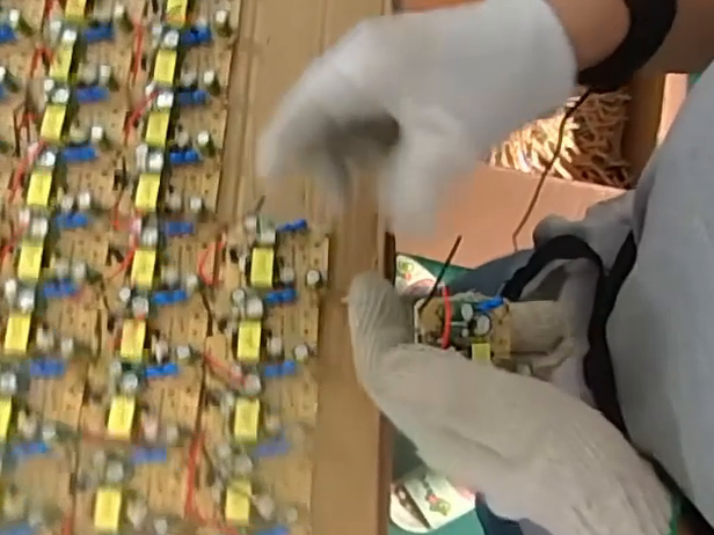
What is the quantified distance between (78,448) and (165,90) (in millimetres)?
177

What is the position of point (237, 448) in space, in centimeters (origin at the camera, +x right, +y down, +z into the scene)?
(-5.3, 8.0, 31.9)

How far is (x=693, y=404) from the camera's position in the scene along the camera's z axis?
0.911ft

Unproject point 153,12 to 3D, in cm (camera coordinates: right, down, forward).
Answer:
(-11.0, -13.8, 39.3)

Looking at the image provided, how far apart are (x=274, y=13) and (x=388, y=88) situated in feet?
0.485

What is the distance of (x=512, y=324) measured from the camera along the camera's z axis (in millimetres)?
313

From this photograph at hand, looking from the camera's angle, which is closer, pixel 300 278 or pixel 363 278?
pixel 363 278

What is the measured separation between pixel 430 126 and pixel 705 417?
0.150 m

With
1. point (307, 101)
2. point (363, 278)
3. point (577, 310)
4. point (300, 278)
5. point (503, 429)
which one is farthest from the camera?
point (577, 310)

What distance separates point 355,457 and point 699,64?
0.260 m

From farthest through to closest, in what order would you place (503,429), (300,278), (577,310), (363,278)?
1. (577,310)
2. (300,278)
3. (363,278)
4. (503,429)

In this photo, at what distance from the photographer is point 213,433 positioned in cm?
32.7

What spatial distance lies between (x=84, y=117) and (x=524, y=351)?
0.815 feet

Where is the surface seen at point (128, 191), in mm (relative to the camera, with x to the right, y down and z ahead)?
(-111, -37, 352)

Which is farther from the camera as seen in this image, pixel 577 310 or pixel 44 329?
pixel 577 310

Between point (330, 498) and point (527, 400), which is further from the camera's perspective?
point (330, 498)

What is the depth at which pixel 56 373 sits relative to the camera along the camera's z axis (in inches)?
13.12

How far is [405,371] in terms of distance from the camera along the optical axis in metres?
0.249

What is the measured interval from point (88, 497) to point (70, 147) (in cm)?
16.9

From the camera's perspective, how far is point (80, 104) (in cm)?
37.2

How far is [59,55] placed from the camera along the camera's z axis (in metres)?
0.367

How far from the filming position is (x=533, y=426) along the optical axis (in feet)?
0.854

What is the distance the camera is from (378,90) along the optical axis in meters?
0.281
